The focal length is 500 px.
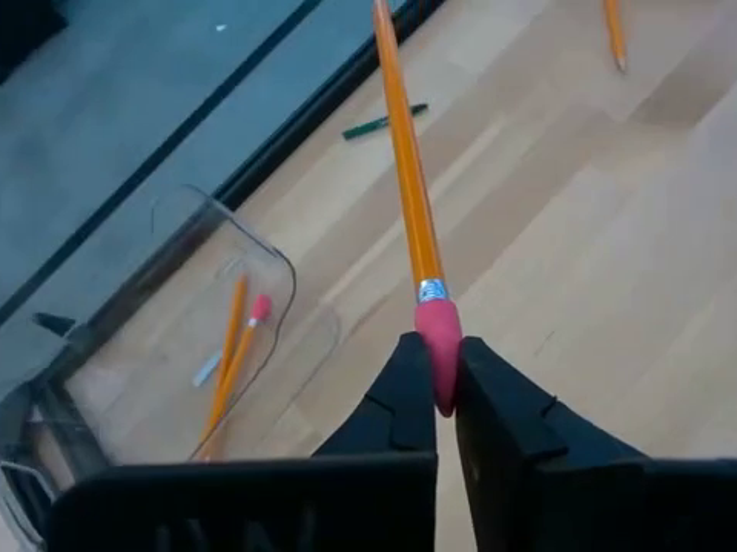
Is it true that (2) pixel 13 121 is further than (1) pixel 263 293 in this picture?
Yes

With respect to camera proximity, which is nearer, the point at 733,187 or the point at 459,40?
the point at 733,187

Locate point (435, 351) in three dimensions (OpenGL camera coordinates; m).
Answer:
(0.013, -0.015, -0.098)

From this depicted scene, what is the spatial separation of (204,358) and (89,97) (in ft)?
7.234

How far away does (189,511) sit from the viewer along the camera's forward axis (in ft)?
0.118

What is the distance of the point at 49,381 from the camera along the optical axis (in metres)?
0.497

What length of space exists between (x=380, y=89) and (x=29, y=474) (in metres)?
0.495

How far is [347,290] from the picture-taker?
44.3 cm

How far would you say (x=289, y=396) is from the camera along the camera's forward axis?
0.426 metres

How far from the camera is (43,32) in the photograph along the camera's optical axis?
8.119 feet

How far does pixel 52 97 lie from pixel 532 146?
8.260 ft

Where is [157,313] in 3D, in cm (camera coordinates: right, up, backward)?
(-20.8, -3.7, -50.3)

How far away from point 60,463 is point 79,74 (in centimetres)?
235.0

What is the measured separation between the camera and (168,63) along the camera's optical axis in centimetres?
212.6

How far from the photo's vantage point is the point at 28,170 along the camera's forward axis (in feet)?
7.084

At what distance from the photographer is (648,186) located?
0.386 meters

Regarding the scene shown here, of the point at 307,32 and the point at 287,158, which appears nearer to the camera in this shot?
the point at 287,158

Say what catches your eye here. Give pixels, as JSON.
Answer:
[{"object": "pencil", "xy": [409, 170]}]
